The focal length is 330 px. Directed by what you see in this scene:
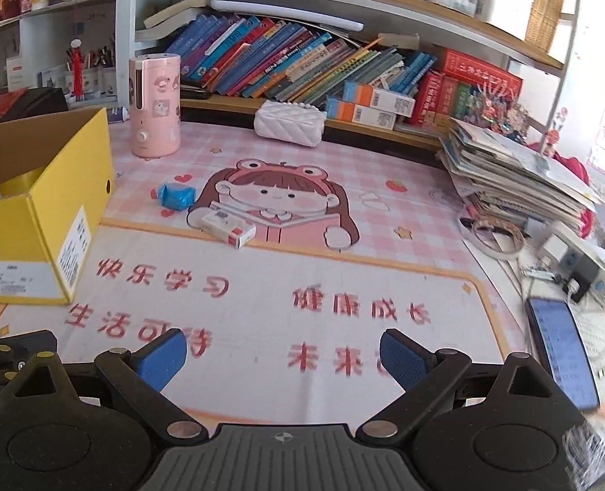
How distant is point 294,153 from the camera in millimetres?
565

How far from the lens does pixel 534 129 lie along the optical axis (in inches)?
24.92

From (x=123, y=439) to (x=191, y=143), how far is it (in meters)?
0.564

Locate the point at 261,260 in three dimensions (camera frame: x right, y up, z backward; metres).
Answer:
(-0.041, -0.015, -0.336)

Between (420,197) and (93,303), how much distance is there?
0.481 metres

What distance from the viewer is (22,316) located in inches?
8.58

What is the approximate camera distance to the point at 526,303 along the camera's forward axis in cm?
33.4

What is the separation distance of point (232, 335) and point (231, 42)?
24.42 inches

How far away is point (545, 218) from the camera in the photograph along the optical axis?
45.7 centimetres

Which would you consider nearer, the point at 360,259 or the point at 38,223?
the point at 38,223

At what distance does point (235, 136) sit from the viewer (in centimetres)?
58.6

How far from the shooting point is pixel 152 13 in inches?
23.12

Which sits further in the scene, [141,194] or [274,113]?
[274,113]

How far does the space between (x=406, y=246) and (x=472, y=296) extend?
0.103m

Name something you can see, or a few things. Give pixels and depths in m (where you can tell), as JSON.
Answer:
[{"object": "phone", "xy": [561, 350]}, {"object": "white quilted pouch", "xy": [290, 124], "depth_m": 0.558}, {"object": "tape ring", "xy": [495, 235]}, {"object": "yellow cardboard box", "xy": [26, 243], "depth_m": 0.192}, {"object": "pink cylinder appliance", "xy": [155, 106], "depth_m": 0.432}]

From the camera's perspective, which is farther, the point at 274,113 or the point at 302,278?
the point at 274,113

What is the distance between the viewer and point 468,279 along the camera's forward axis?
368 millimetres

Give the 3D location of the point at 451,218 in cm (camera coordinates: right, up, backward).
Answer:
(23.1, 4.3, -47.9)
